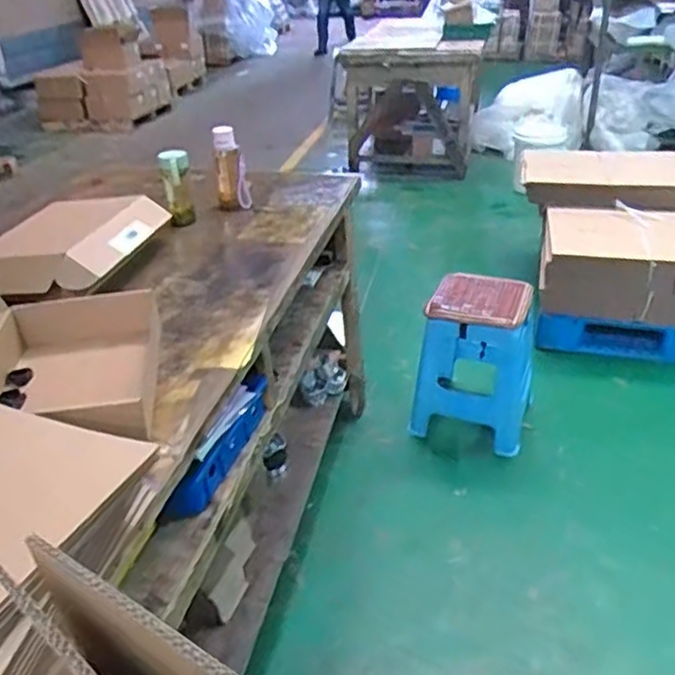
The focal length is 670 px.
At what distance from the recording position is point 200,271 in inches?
57.68

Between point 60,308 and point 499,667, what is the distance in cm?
117.0

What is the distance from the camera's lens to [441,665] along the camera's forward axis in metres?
1.478

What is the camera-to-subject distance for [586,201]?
2.542 meters

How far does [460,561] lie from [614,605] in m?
0.371

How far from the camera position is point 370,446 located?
2076 millimetres

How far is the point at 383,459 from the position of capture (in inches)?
80.54

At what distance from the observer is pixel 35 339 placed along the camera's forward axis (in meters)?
1.190

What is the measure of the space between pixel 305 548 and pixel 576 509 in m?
0.757

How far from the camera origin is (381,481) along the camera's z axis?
198.4 cm

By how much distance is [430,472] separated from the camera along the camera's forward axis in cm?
199.3

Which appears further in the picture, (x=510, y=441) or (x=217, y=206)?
(x=510, y=441)

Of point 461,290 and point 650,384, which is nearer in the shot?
point 461,290

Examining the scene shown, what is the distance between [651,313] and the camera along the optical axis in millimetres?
2296

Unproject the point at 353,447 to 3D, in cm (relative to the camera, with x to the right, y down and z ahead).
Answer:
(5.0, 34.0, 207.3)

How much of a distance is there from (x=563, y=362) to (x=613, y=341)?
193mm

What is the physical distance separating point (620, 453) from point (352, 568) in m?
0.917

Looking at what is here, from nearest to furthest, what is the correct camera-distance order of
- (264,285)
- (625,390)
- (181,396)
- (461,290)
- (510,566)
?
1. (181,396)
2. (264,285)
3. (510,566)
4. (461,290)
5. (625,390)

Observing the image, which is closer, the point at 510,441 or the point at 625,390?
the point at 510,441

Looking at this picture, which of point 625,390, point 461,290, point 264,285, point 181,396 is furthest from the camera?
point 625,390

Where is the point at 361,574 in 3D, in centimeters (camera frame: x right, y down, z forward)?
(6.1, 60.0, 170.4)

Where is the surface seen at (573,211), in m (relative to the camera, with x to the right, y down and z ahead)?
(0.866, -0.463, 2.466)

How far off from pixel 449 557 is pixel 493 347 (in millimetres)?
633
